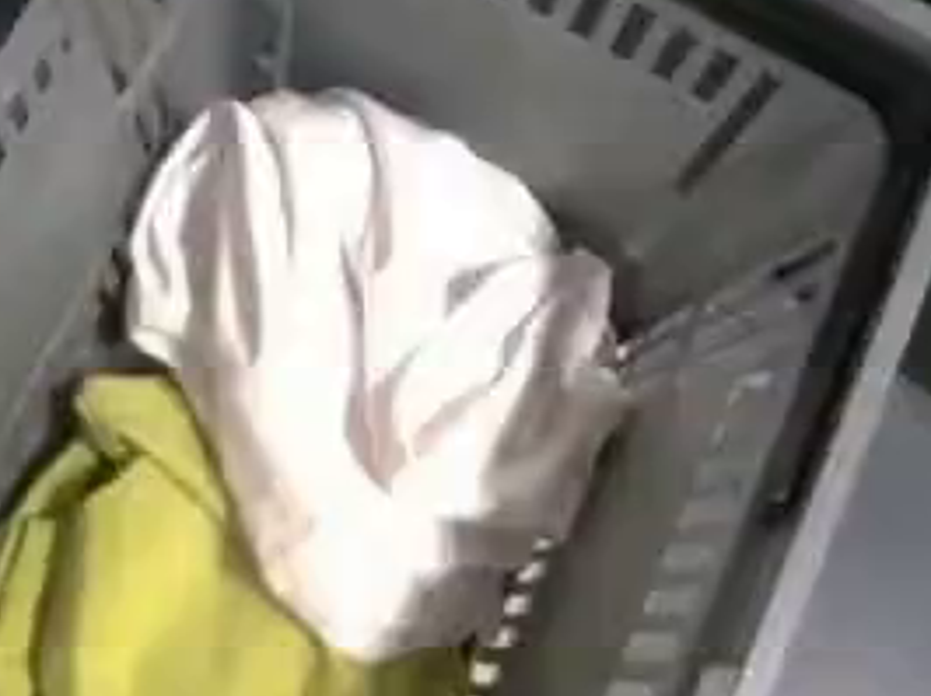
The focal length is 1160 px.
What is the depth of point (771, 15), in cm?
38.0
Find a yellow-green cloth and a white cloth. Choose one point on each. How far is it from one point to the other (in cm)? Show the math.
Yellow-green cloth: at (141, 666), depth ≈ 46.5 cm
White cloth: at (369, 309), depth ≈ 45.9 cm
Difference in the image plane ≈ 16.9 cm
Depth difference = 46.5 - 45.9 = 0.6 cm
Straight-line distance = √(difference in the image plane² + depth difference²) = √(16.9² + 0.6²) = 16.9 cm
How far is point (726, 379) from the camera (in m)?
0.426
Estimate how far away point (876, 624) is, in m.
0.574
